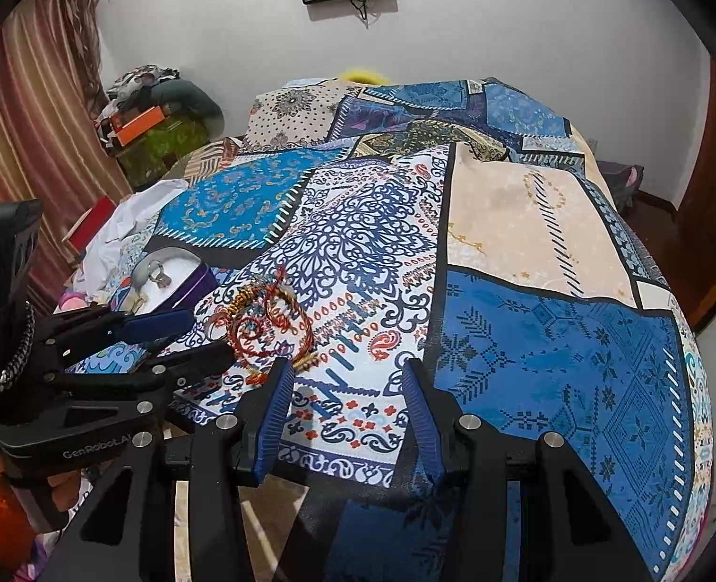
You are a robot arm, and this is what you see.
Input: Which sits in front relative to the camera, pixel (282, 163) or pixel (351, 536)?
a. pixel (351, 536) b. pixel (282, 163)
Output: a
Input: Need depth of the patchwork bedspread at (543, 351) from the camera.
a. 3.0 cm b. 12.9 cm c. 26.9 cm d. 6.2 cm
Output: b
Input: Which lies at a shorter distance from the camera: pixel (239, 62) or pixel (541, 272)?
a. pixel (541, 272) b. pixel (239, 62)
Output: a
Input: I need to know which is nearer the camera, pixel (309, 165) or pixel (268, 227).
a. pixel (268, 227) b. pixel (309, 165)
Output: a
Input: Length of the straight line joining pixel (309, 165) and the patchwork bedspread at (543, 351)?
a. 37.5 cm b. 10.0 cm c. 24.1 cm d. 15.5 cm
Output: a
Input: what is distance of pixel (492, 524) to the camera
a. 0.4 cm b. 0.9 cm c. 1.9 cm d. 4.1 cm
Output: d
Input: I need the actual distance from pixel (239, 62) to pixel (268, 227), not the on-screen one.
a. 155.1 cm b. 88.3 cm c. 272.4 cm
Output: a
